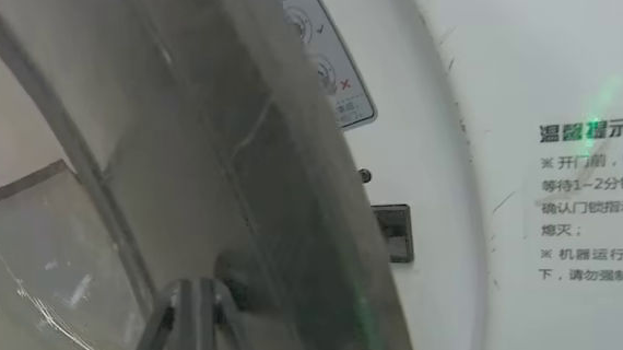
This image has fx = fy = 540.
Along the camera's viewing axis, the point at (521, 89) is 0.155 metres out.
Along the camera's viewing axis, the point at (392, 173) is 0.187 metres out.
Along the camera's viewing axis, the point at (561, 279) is 0.168 metres out.
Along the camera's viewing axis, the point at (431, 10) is 0.161 metres out.
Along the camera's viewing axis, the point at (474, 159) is 0.174 metres out.
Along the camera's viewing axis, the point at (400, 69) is 0.176 metres out.
